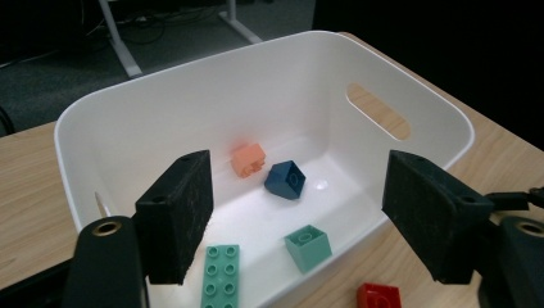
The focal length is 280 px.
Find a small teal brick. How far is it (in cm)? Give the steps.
Pixel: (308, 245)
Opposite edges: (291, 257), (327, 237)
Apparent size = √((327 - 291)² + (257 - 237)²) = 41 px
Physical size ≈ 4.1 cm
Depth = focal length · physical size / apparent size = 280 · 4.1 / 41 = 28.0 cm
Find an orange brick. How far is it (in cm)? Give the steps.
Pixel: (248, 159)
Opposite edges: (233, 167), (263, 152)
Apparent size = √((263 - 233)² + (167 - 152)²) = 34 px
Physical size ≈ 3.8 cm
Depth = focal length · physical size / apparent size = 280 · 3.8 / 34 = 31.3 cm
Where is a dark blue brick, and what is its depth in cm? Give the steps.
Pixel: (285, 179)
Opposite edges: (269, 172), (303, 185)
Apparent size = √((303 - 269)² + (185 - 172)²) = 36 px
Physical size ≈ 4.1 cm
Depth = focal length · physical size / apparent size = 280 · 4.1 / 36 = 31.9 cm
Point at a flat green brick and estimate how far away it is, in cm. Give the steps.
Pixel: (220, 277)
Opposite edges: (202, 275), (237, 276)
Apparent size = √((237 - 202)² + (276 - 275)²) = 35 px
Physical size ≈ 3.0 cm
Depth = focal length · physical size / apparent size = 280 · 3.0 / 35 = 24.0 cm
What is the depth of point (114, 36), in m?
1.565
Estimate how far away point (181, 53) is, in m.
1.670
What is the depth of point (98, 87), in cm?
140.5
